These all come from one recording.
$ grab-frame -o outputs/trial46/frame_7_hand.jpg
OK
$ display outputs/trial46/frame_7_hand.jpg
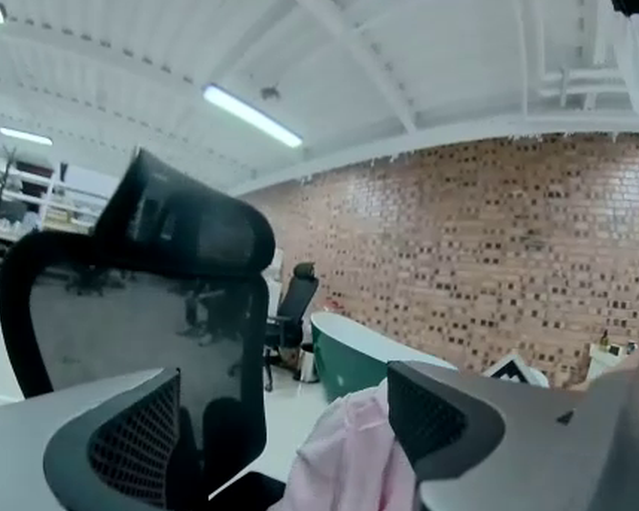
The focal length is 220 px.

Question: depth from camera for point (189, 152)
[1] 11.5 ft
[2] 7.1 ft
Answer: [1]

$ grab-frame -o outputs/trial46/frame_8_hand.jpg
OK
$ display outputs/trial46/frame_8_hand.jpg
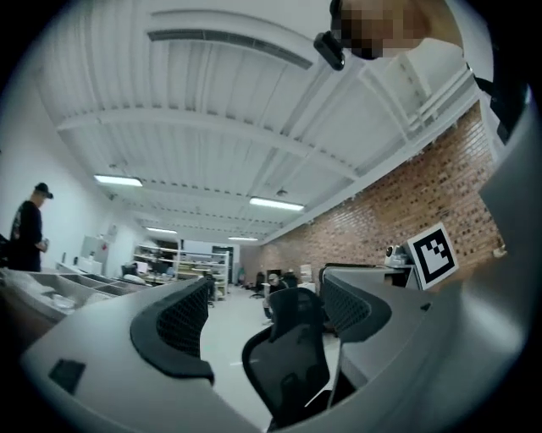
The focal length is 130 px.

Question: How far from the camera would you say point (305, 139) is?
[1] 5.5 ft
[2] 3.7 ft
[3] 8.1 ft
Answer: [1]

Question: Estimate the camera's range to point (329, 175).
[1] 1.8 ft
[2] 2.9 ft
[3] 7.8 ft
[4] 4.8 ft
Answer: [3]

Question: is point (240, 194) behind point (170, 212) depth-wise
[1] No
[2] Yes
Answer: [1]

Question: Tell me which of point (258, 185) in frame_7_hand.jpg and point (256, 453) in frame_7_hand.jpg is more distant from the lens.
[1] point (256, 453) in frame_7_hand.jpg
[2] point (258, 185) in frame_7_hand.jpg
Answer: [2]

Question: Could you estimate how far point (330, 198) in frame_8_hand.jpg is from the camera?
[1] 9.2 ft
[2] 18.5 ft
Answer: [1]

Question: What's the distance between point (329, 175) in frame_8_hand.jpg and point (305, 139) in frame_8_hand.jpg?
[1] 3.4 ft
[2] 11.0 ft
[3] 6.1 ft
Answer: [1]

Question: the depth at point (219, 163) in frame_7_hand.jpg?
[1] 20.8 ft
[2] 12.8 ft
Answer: [2]

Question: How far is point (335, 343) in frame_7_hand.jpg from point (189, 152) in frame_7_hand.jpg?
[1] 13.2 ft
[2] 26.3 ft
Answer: [1]

